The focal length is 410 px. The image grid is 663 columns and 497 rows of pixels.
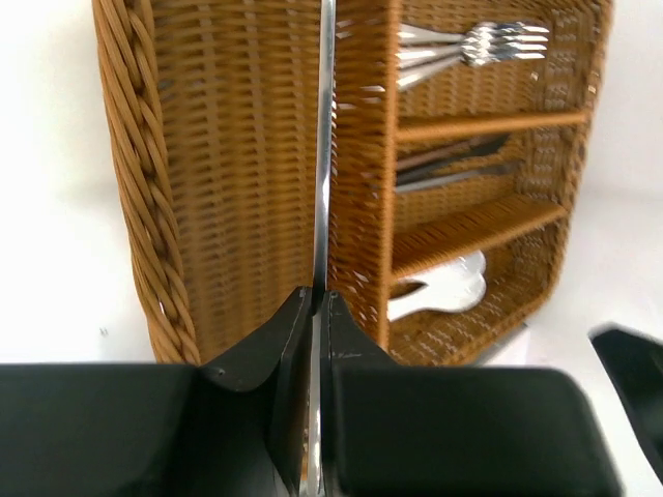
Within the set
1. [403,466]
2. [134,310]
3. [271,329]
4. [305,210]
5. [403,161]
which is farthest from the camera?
[403,161]

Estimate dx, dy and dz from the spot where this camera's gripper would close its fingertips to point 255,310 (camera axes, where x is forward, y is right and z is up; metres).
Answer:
(0.099, -0.040, -0.019)

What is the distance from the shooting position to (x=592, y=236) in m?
0.47

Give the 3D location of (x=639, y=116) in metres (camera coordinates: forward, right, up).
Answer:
(0.408, 0.312, 0.138)

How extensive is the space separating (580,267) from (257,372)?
1.728 feet

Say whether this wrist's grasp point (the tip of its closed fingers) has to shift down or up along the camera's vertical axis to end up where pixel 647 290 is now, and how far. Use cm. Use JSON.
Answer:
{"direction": "down", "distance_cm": 2.6}

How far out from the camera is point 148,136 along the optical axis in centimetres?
13.4

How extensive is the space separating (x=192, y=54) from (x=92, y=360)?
0.16 metres

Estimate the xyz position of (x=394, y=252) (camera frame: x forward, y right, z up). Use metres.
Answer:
(0.281, 0.043, 0.000)

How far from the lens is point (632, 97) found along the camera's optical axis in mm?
408

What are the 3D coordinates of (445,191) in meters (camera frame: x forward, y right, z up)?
(0.347, 0.098, 0.052)

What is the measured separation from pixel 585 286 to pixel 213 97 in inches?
19.28

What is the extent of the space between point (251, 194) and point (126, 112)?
10.1 cm

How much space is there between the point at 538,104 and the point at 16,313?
42.5cm

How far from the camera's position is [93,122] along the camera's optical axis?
17.4 cm

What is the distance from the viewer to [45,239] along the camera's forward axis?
0.17 meters

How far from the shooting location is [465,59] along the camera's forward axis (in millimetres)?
303

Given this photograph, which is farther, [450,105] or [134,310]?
[450,105]

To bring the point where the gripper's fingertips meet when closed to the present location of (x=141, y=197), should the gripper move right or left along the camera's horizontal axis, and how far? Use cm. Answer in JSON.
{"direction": "left", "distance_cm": 5.8}

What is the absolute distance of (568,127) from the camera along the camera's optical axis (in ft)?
1.20

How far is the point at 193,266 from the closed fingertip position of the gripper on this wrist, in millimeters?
93

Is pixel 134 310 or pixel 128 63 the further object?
pixel 134 310

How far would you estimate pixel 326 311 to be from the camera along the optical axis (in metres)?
0.12

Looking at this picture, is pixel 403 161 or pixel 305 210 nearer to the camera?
pixel 305 210

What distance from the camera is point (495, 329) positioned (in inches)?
14.44

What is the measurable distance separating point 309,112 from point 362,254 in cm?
8.9

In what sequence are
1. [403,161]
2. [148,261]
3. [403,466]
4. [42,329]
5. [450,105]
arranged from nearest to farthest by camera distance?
[403,466]
[148,261]
[42,329]
[403,161]
[450,105]
